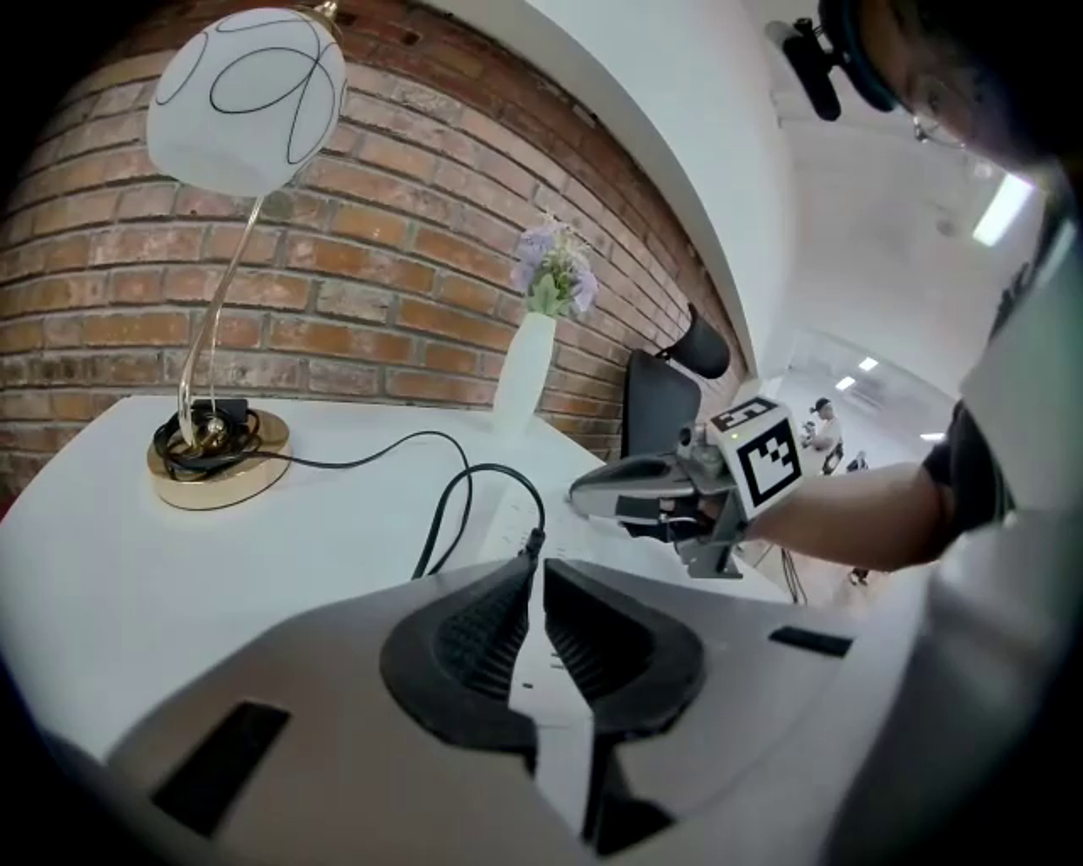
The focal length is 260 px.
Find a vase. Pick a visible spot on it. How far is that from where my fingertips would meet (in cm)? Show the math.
Where the fingertips would meet: at (558, 550), depth ≈ 11.0 cm
Vase: at (528, 359), depth ≈ 38.9 cm
Ahead = object depth - fingertip depth = 38.9 - 11.0 = 27.9 cm
Right of the fingertips ≈ -2.8 cm
Down from the fingertips ≈ -16.8 cm
Total distance = √(ahead² + right² + down²) = √(27.9² + (-2.8)² + (-16.8)²) = 32.7 cm
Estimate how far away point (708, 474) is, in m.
0.181
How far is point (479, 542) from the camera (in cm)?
20.7
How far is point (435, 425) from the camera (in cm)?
39.7
